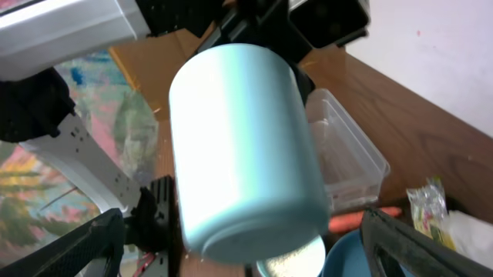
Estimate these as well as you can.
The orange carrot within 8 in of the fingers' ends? No
